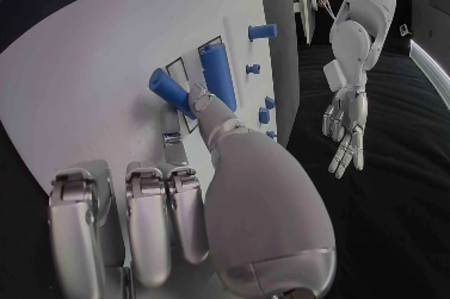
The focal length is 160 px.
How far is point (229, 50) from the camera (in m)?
0.199
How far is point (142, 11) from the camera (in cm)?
10.7
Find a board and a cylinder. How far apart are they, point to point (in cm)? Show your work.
Board: at (85, 74), depth ≈ 8.4 cm
Cylinder: at (214, 69), depth ≈ 14.5 cm
Difference across the image ≈ 8.9 cm
Depth difference = 14.5 - 8.4 = 6.1 cm
Straight-line distance = sqrt(difference across the image^2 + depth difference^2) = sqrt(8.9^2 + 6.1^2) = 10.8 cm
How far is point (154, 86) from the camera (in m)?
0.106
